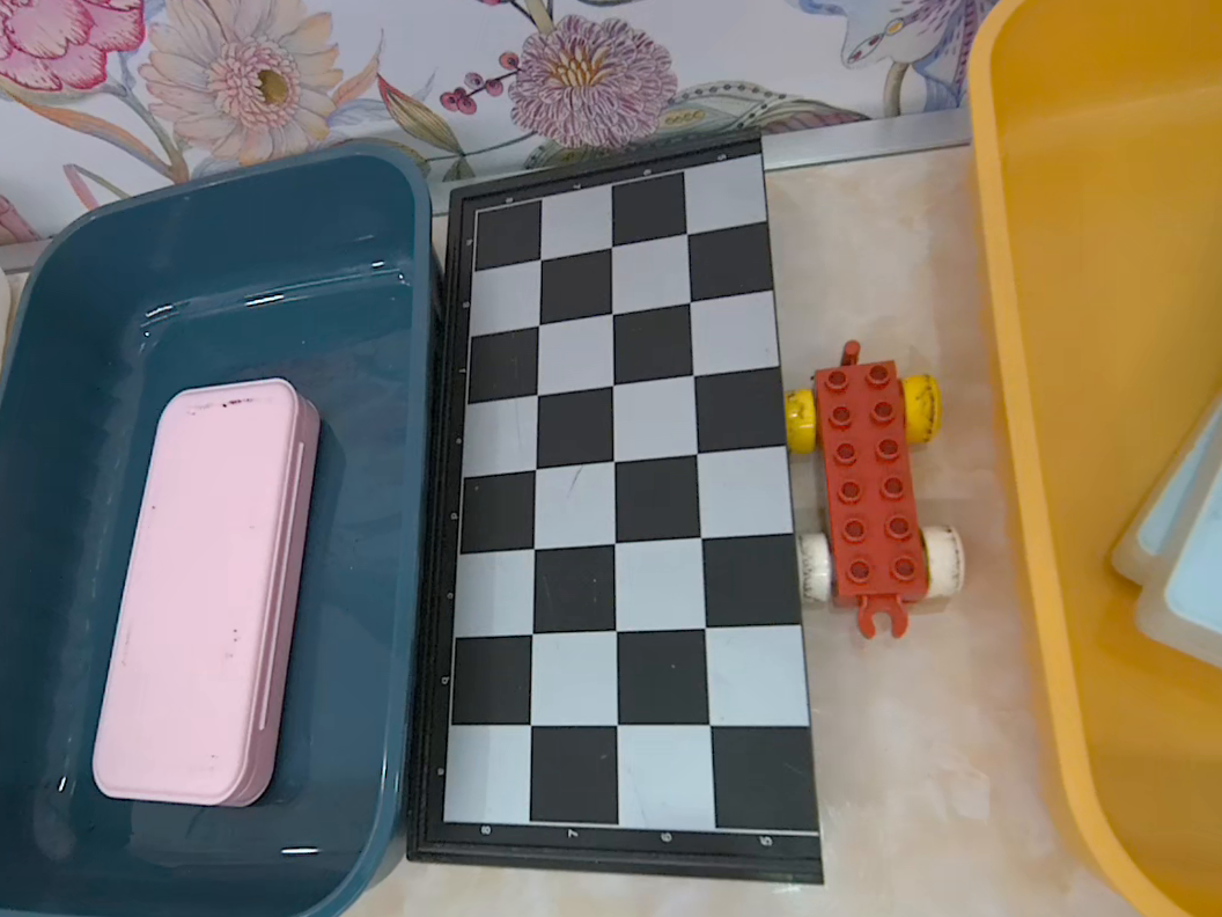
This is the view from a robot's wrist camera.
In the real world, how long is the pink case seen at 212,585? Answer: 7.7 in
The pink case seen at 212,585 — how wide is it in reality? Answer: 3.5 in
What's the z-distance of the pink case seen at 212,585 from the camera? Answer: 15.0 in
